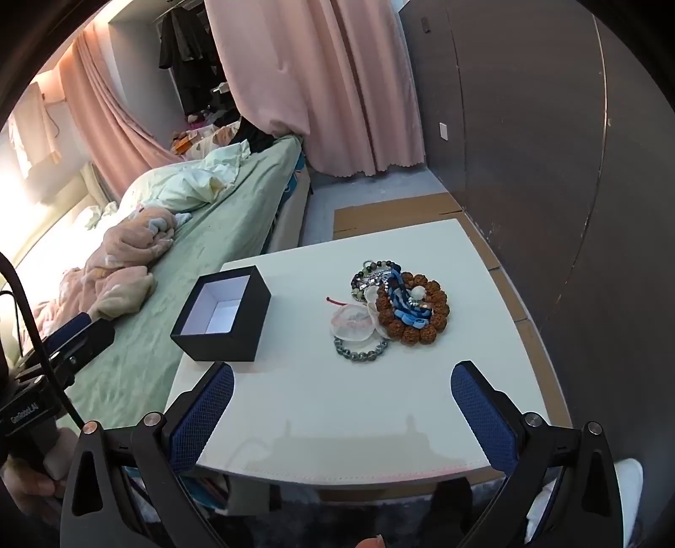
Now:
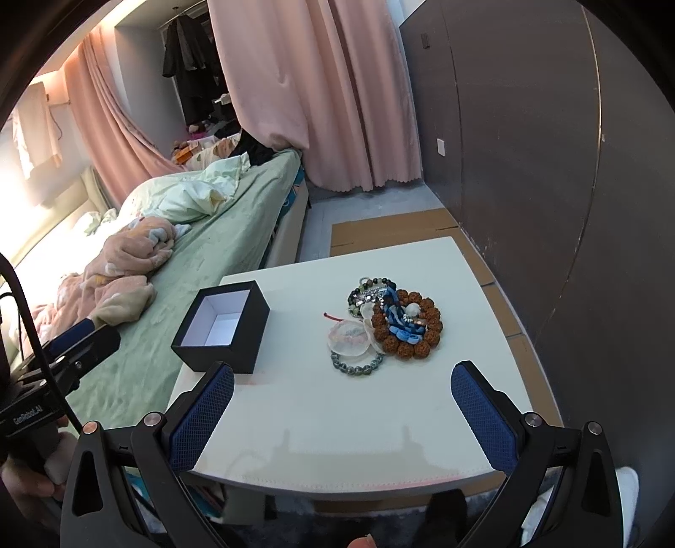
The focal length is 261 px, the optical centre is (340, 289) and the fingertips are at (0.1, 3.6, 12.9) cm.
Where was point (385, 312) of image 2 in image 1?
[390, 296]
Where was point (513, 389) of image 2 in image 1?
[520, 376]
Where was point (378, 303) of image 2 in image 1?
[382, 286]
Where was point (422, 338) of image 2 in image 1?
[428, 322]
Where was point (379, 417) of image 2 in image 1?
[384, 405]
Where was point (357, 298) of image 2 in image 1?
[361, 281]
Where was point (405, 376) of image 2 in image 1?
[410, 362]
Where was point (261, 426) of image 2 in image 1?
[263, 415]
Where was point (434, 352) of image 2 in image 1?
[441, 337]
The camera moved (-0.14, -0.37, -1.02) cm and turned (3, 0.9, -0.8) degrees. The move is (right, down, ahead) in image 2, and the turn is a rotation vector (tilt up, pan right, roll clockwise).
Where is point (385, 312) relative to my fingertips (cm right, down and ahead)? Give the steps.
Match in image 1: (390, 296)
Lens distortion: small
Corrected for the turn = (390, 296) rotated by (-3, -0.9, 0.8) degrees = (386, 310)
Parallax in y = 310 − 312 = -2 px, too small to triangulate
Estimated depth ≈ 28.7 cm
Right of the camera = (x − centre x) × depth ÷ focal length = (385 − 340) × 28.7 ÷ 261 = 4.9 cm
Down from the camera = (y − centre y) × depth ÷ focal length = (312 − 289) × 28.7 ÷ 261 = 2.5 cm
From the fingertips = (right, down, depth) − fingertips = (4.9, 2.5, 28.7) − (0.1, 3.6, 12.9) = (4.8, -1.1, 15.8) cm
Is that point where the fingertips would close? no
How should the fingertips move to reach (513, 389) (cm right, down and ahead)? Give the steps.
Match in image 1: (520, 376)
Lens distortion: too large to triangulate
Estimated depth ≈ 20.4 cm
Right of the camera ≈ 17.3 cm
Down from the camera ≈ 10.0 cm
From the fingertips = (right, down, depth) − fingertips = (17.3, 10.0, 20.4) − (0.1, 3.6, 12.9) = (17.2, 6.4, 7.5) cm
Is that point where the fingertips would close? no
